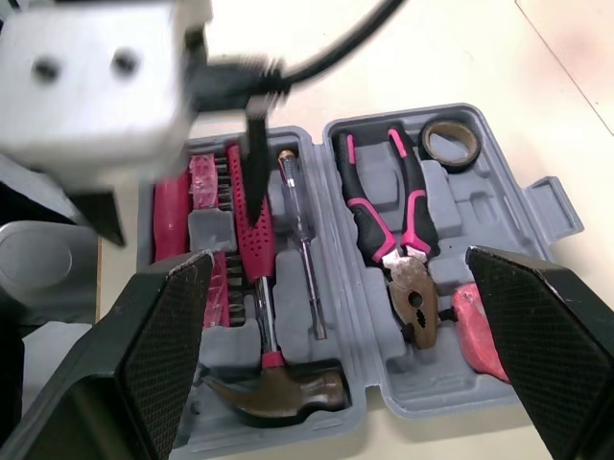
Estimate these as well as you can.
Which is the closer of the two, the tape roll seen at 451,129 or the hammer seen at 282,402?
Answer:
hammer
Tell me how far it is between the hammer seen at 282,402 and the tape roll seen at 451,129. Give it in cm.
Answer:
21.6
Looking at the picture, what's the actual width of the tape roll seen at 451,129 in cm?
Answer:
4.1
